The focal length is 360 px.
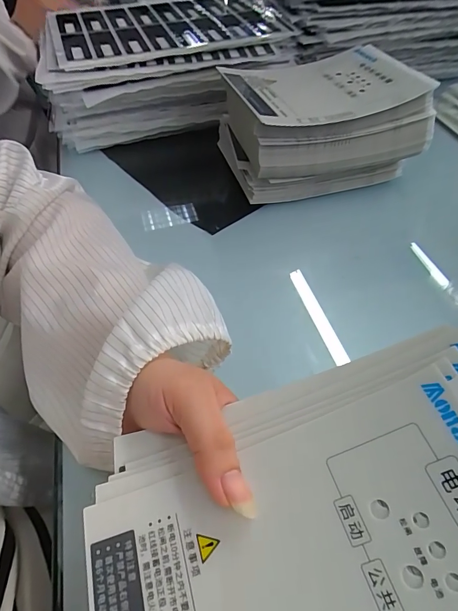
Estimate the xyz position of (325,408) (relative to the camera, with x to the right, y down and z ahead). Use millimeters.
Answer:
(46, 50, 174)

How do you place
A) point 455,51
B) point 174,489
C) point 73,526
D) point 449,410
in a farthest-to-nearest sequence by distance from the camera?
1. point 455,51
2. point 73,526
3. point 174,489
4. point 449,410

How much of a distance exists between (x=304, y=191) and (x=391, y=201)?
0.12 meters

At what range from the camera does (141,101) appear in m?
0.44

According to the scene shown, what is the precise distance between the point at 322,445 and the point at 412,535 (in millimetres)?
46

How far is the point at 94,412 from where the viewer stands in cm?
19.9

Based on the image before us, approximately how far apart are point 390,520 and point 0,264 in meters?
0.31

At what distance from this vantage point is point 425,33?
1.592 ft

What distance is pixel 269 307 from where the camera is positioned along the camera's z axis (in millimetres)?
493

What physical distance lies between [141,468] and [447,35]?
2.145ft

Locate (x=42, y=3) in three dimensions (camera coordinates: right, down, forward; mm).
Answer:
(-307, -496, 594)

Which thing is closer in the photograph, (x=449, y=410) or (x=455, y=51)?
(x=449, y=410)

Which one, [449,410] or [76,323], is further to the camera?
[76,323]

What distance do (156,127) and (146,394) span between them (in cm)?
40.6

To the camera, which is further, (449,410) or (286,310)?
(286,310)

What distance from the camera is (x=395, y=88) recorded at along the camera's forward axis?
0.35 meters

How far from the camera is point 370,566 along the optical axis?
0.14 m

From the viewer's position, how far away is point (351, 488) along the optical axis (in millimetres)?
155

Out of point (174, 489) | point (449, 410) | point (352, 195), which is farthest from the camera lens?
point (352, 195)

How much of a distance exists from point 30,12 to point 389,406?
0.80m

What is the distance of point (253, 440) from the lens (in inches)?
7.00

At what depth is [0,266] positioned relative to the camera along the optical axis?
0.29 meters

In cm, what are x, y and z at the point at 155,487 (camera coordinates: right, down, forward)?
(-3.6, 8.9, 17.7)
